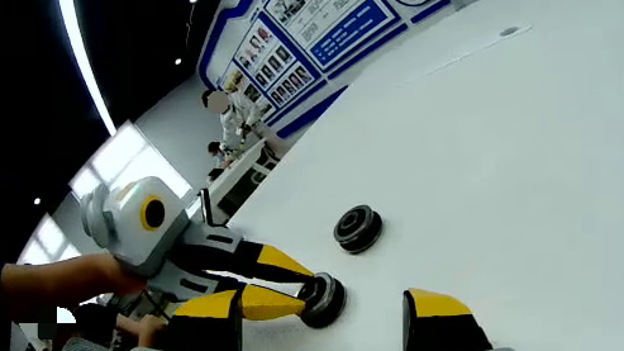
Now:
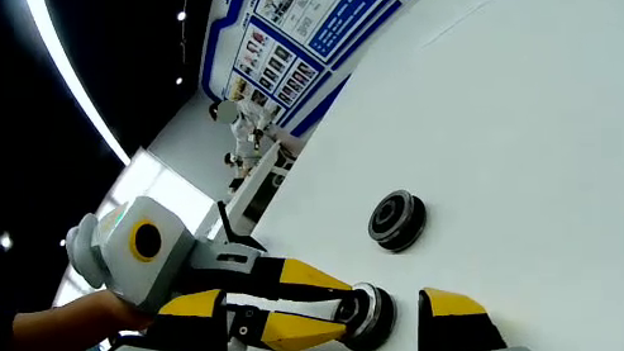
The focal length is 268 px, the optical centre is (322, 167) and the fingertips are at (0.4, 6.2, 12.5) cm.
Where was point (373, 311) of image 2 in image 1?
[328, 294]
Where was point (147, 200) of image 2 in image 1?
[156, 180]
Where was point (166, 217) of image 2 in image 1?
[170, 196]
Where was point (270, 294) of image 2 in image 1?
[248, 273]
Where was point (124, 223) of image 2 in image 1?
[137, 196]
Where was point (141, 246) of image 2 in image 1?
[149, 217]
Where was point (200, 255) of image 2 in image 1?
[192, 232]
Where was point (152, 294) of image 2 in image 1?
[150, 259]
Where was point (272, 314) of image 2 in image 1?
[248, 286]
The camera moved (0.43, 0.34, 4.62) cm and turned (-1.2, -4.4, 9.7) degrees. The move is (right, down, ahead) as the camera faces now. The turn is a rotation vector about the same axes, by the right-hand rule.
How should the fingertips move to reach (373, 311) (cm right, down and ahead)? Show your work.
Same point in image 1: (328, 294)
Lens distortion: too large to triangulate
Estimated depth ≈ 13.1 cm
Right of the camera ≈ 2.8 cm
Down from the camera ≈ 7.9 cm
Offset = (right, down, depth) - fingertips = (2.8, 7.9, 13.1) - (0.4, 6.2, 12.5) = (2.4, 1.7, 0.6) cm
Between the fingers? maybe
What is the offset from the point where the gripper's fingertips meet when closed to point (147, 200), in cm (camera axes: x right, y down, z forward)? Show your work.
Same point in image 1: (156, 180)
Lens distortion: too large to triangulate
Estimated depth ≈ 15.6 cm
Right of the camera ≈ -12.1 cm
Down from the camera ≈ 2.3 cm
Offset = (right, down, depth) - fingertips = (-12.1, 2.3, 15.6) - (0.4, 6.2, 12.5) = (-12.5, -3.9, 3.1) cm
Between the fingers? no
